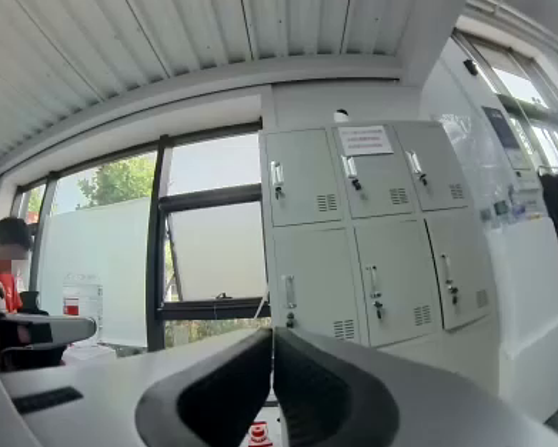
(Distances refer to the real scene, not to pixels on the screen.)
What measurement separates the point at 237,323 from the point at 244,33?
2053 mm

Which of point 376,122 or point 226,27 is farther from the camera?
point 226,27

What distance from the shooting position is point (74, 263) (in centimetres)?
154.6

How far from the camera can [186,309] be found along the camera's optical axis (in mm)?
1354

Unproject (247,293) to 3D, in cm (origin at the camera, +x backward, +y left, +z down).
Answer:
(-142.4, 21.3, 47.9)

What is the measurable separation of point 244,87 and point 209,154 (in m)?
0.627

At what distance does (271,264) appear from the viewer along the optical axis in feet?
2.377

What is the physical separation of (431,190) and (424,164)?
0.389ft

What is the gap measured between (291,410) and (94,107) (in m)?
2.531

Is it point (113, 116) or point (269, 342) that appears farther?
point (113, 116)

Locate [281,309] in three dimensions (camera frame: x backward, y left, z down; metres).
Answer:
(-0.680, -0.010, 0.281)

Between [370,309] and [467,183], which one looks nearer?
[370,309]

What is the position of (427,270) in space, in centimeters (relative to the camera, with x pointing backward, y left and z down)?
(-68.2, -53.3, 16.8)

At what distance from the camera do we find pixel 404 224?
0.734 metres

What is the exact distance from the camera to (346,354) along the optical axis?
76 mm

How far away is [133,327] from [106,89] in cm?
206.6

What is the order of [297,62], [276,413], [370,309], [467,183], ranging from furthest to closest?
[297,62] > [276,413] > [467,183] > [370,309]

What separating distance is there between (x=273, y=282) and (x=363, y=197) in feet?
1.465

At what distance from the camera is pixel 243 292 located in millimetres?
1428

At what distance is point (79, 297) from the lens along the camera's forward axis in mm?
919

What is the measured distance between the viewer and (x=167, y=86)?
1464 millimetres

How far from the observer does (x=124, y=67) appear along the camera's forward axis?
1290 mm

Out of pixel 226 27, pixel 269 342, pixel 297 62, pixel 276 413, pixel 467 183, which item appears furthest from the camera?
pixel 297 62
